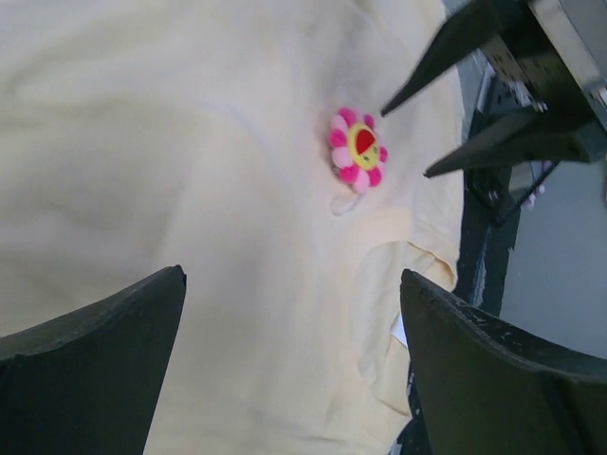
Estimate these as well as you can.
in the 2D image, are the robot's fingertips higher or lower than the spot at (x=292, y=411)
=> higher
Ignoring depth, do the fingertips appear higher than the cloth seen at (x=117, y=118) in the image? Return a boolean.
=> false
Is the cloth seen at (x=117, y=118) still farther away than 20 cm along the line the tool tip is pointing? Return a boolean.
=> false
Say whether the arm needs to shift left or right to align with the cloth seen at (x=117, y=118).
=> left
